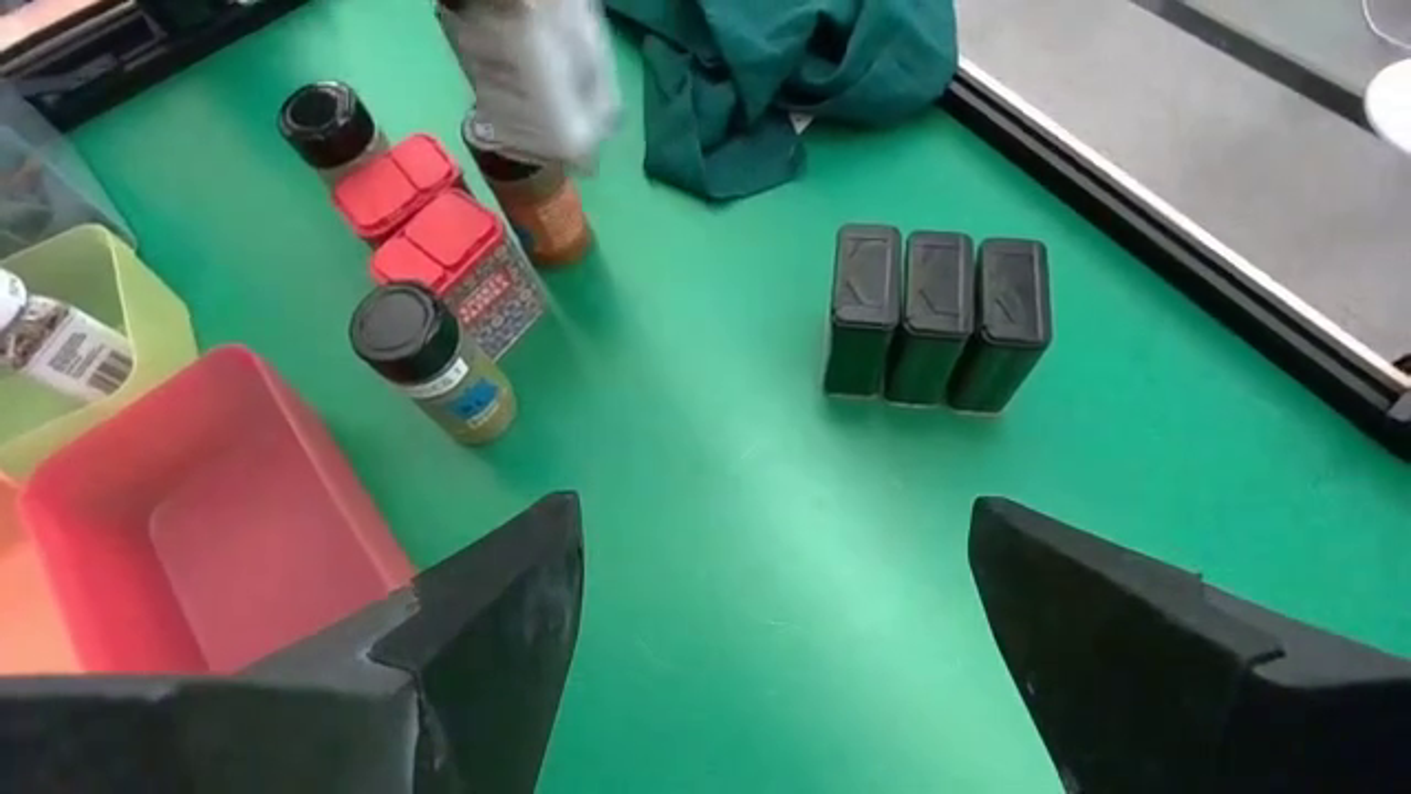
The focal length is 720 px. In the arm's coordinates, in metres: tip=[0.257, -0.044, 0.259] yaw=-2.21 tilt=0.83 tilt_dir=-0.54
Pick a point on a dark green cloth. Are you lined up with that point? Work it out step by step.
Dark green cloth: pixel (796, 65)
Going straight down, the gripper lands at: (797, 682)
Offset right in the image ≈ 0.017 m
Offset up in the image ≈ 0.354 m
Image right, in the arm's axes = (cos(yaw), sin(yaw)) = (cos(-2.21), sin(-2.21)) = (-0.597, -0.803)
Image up, in the arm's axes = (-sin(yaw), cos(yaw)) = (0.803, -0.597)
Move = offset right · image right + offset up · image up = 0.017 · (-0.597, -0.803) + 0.354 · (0.803, -0.597) = (0.274, -0.225) m
Target = tip + move = (0.257, -0.044) + (0.274, -0.225) = (0.531, -0.269) m
Distance to move = √(0.274² + (-0.225)²) = 0.355 m
Lined up (within 0.02 m)? 0.355 ≥ 0.02, so no
